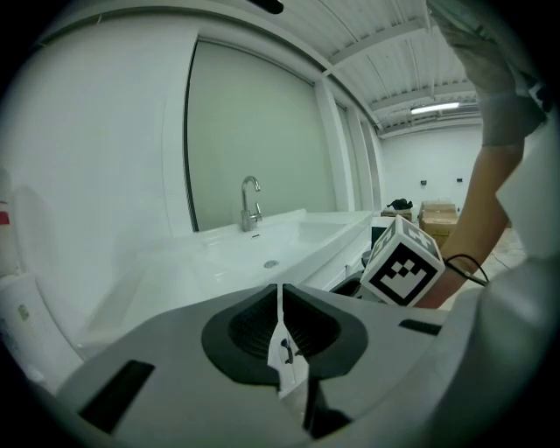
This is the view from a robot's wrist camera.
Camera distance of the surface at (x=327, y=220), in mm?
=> Close to 708 millimeters.
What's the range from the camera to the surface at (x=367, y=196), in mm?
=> Roughly 2161 millimeters from the viewpoint.
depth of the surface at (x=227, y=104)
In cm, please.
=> About 73.6 centimeters from the camera.
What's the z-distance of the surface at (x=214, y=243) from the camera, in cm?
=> Maybe 55.8 centimeters.
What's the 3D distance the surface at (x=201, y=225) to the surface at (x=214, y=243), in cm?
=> Just about 24.3 centimeters.
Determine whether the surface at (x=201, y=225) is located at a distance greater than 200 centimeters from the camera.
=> no
